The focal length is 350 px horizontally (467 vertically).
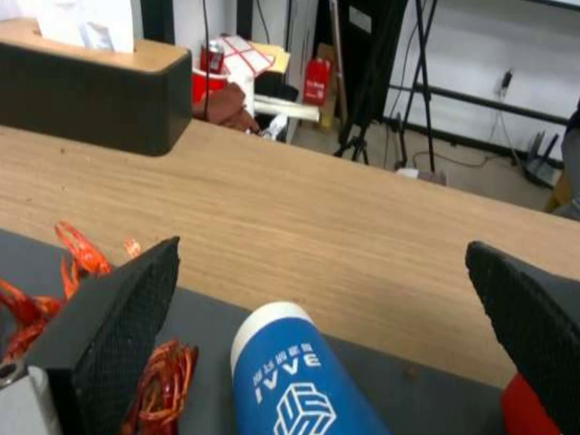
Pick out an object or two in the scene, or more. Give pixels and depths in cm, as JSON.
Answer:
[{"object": "blue paper cup", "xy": [306, 396], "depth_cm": 15.6}]

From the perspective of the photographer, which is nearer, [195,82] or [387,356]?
[387,356]

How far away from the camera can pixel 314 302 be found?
0.299 meters

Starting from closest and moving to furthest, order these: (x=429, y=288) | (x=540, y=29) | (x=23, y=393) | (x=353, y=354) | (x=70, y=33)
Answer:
(x=23, y=393), (x=353, y=354), (x=429, y=288), (x=70, y=33), (x=540, y=29)

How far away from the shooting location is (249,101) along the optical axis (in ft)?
2.799

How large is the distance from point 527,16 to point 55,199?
8.607ft

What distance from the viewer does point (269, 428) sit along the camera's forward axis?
0.500 feet

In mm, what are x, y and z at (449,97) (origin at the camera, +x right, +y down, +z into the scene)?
(1079, -612, 2366)

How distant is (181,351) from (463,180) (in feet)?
7.366

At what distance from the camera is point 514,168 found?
238.6cm

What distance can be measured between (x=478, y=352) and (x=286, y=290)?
6.52 inches

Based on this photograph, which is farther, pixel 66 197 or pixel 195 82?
pixel 195 82

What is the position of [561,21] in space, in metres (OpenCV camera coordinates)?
(1.649, -0.892, 2.113)

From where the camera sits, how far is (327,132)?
2389 millimetres

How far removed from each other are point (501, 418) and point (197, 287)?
0.807 feet

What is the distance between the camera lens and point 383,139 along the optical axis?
2389 millimetres

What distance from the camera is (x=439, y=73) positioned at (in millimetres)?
2380

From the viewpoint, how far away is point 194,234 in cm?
33.7
